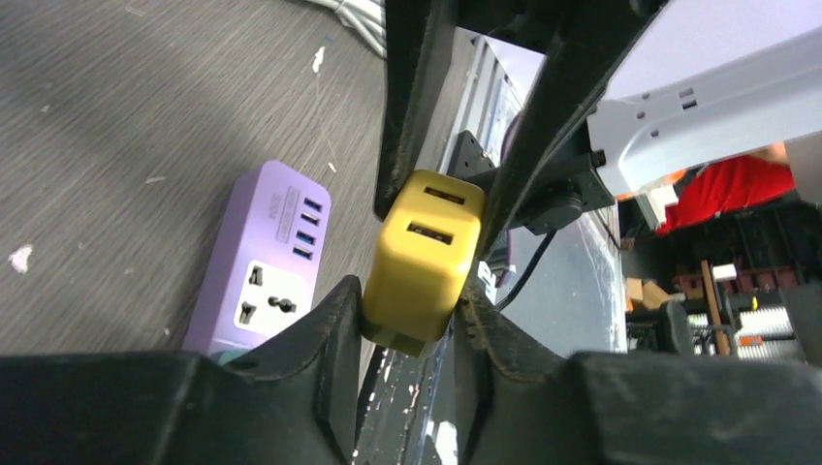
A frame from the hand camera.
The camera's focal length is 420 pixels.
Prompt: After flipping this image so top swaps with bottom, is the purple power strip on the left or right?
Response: left

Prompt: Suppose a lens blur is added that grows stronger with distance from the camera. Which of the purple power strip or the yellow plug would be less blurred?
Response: the yellow plug

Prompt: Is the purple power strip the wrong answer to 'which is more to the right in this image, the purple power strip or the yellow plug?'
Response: yes

